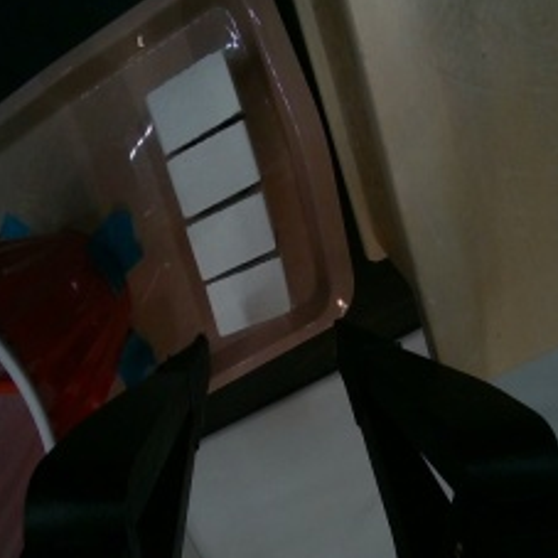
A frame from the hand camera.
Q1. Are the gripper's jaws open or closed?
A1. Open

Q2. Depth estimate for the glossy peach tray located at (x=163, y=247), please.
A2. 21.0 cm

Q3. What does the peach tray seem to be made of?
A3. It seems to be made of shiny plastic.

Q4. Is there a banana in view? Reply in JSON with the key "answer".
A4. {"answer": "no"}

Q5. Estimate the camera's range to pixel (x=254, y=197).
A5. 17.4 cm

